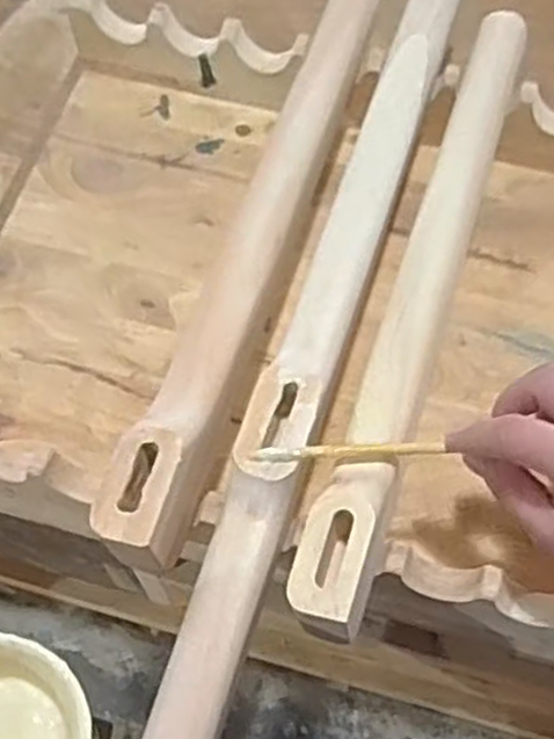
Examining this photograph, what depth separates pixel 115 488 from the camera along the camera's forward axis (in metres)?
0.41

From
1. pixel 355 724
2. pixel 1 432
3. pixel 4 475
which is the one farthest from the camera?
pixel 355 724

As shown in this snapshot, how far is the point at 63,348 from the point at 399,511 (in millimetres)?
239

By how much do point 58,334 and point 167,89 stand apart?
212 mm

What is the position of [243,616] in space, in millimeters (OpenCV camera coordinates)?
(-16, 117, 397)

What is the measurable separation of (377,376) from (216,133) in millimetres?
281

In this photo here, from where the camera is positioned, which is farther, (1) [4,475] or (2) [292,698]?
(2) [292,698]

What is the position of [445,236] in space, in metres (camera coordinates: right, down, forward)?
(0.095, -0.068, 0.511)

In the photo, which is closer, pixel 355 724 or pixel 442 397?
pixel 442 397

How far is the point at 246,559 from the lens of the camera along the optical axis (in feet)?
1.35

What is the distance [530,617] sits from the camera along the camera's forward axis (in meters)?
0.43

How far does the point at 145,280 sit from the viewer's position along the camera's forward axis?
605 millimetres

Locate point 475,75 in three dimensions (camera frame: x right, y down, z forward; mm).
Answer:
(124, -171, 591)

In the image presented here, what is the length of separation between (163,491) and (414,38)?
34.7cm

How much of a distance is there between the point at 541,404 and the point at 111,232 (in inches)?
13.57

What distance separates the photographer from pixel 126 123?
2.217ft

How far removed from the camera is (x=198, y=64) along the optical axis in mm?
664

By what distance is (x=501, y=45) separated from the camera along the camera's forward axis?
0.60 meters

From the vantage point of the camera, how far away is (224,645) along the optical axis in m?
0.39

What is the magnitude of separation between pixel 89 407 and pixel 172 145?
21.1cm

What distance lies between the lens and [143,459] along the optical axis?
42.5 centimetres

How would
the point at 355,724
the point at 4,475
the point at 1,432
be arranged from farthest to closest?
the point at 355,724, the point at 1,432, the point at 4,475
